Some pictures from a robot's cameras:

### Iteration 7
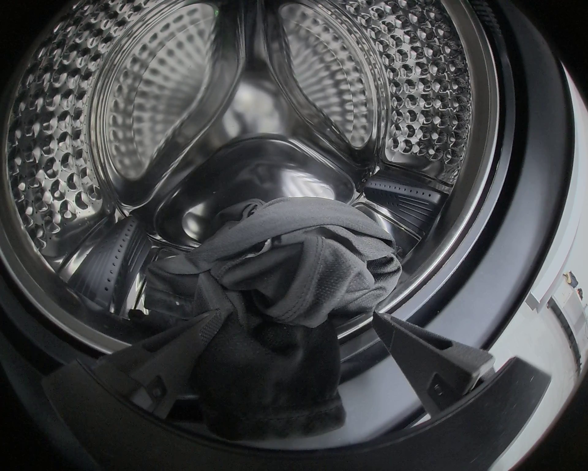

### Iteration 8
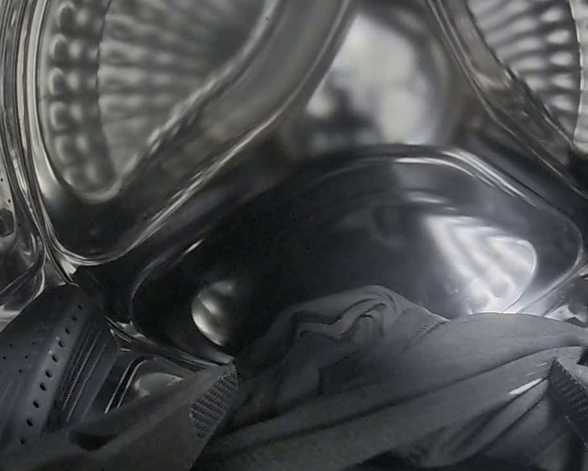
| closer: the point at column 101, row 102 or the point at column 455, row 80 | The point at column 455, row 80 |
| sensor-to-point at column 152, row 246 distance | 21.5 centimetres |
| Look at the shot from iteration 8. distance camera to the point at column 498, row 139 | 17.4 centimetres |
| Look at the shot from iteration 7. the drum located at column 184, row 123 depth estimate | 14.4 centimetres |
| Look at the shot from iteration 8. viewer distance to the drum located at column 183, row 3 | 16.0 centimetres |
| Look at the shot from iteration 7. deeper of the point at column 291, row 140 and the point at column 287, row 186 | The point at column 287, row 186 |
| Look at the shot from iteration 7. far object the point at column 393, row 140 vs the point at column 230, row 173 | The point at column 393, row 140 |
